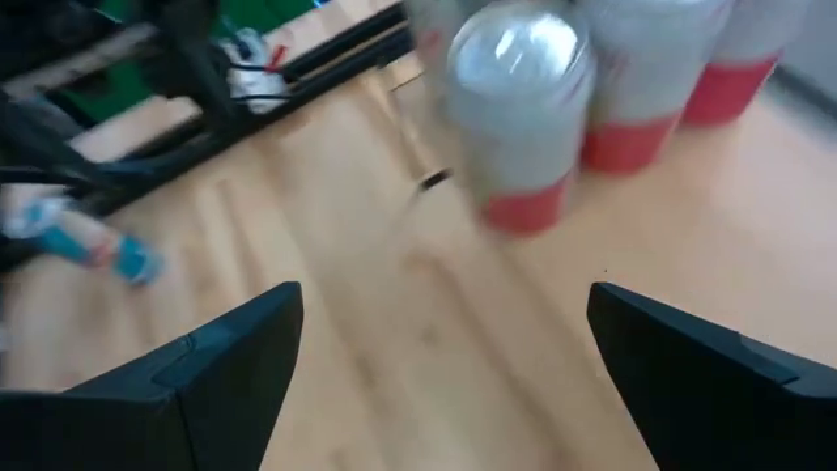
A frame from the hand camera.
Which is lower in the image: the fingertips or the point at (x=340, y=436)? The point at (x=340, y=436)
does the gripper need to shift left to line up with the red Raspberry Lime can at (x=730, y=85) No
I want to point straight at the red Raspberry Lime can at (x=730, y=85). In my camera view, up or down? Up
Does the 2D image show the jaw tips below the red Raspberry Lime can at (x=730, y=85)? Yes
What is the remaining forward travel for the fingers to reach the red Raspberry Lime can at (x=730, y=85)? 6.3 in
